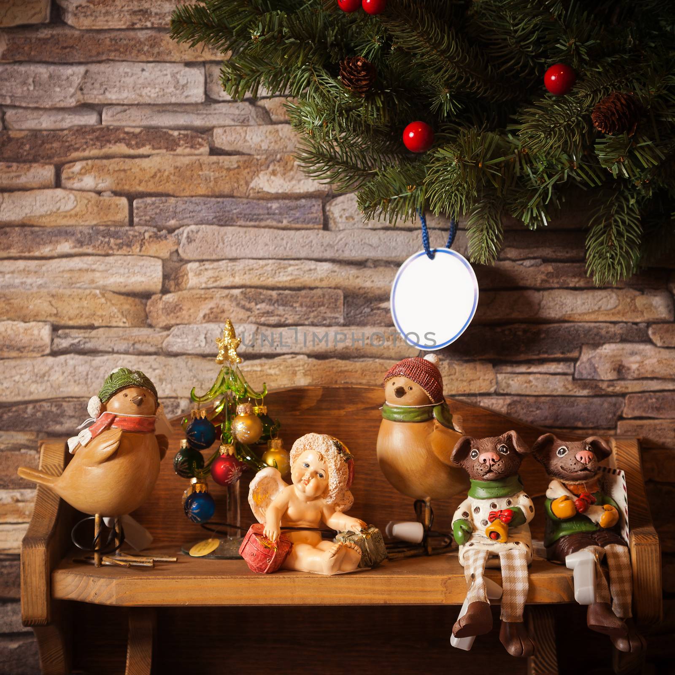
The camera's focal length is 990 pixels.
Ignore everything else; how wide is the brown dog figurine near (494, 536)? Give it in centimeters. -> 4.6
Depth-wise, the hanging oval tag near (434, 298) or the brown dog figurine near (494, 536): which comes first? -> brown dog figurine
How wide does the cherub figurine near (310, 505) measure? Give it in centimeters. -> 8.9
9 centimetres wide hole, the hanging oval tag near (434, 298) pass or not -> Yes
